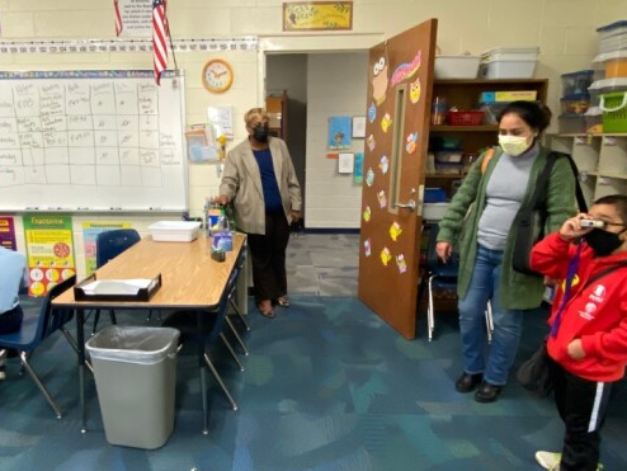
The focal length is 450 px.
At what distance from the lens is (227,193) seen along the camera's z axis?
3.36 meters

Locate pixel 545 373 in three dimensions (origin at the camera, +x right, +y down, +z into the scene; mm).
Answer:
(1048, 641, 2211)

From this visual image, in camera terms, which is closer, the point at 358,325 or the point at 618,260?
the point at 618,260

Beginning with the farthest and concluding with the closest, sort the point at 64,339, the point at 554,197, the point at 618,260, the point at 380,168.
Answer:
the point at 380,168
the point at 64,339
the point at 554,197
the point at 618,260

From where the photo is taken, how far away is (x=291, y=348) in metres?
3.14

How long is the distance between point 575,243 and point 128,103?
3.26 meters

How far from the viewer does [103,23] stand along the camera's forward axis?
11.3 feet

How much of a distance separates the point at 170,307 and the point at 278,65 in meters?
5.62

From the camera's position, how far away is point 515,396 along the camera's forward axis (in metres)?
2.74

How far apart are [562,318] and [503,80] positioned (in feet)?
7.37

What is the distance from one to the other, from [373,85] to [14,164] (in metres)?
3.14

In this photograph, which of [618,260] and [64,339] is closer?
[618,260]

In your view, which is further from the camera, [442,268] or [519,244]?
[442,268]

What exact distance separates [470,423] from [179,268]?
5.81ft

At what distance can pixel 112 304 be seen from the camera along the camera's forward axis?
1.89m

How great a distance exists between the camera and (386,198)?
353cm

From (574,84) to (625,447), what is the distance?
2575 mm

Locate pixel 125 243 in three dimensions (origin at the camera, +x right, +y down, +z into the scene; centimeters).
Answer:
(-137, 5, 306)

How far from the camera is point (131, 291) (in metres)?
1.92

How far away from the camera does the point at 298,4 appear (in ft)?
11.7

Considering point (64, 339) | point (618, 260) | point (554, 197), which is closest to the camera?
point (618, 260)

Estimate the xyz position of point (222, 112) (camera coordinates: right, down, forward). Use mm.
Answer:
(-784, -1029, 3664)

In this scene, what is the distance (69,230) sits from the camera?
3774mm
